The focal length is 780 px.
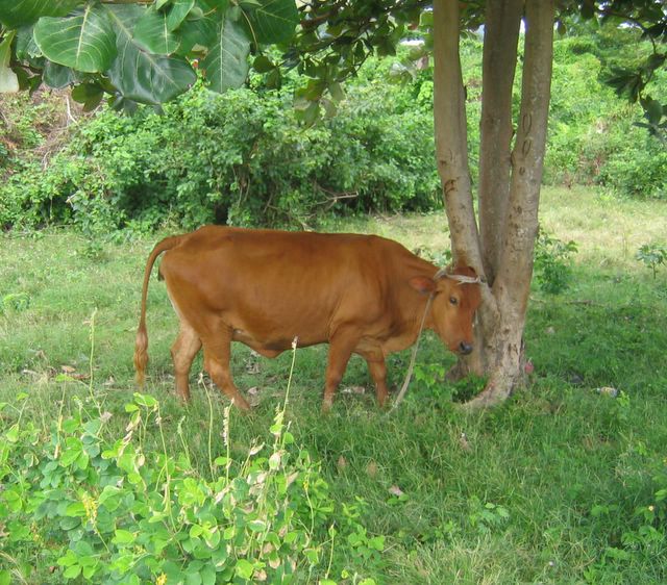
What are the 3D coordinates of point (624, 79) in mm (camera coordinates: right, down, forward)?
(1984, -1452, 5297)

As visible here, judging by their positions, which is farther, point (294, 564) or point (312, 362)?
point (312, 362)

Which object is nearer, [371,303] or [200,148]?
[371,303]

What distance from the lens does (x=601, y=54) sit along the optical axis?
61.7 ft

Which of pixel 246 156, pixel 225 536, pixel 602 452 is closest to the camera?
pixel 225 536

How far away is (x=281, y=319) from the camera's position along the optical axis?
5.24 m

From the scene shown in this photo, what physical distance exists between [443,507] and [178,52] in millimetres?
2463

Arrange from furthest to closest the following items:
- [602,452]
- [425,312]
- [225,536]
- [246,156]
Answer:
[246,156] → [425,312] → [602,452] → [225,536]

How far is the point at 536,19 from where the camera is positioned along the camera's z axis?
457cm

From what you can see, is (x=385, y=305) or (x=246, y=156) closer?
(x=385, y=305)

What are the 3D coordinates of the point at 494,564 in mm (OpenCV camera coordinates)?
(652, 1104, 3150)

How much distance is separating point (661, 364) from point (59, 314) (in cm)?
519

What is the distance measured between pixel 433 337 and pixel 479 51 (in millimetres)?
13489

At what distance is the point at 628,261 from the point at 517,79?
28.2 ft

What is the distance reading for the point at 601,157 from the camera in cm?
1579

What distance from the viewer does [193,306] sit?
5.20m

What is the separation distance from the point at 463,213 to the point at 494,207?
0.40 m

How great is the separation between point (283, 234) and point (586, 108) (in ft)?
45.3

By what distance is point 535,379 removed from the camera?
17.0 ft

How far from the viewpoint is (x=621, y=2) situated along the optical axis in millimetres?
5387

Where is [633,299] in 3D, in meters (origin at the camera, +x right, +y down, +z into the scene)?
(2.77, 0.06, 7.20)

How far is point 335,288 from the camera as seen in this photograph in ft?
17.2

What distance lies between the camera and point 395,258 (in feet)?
17.8
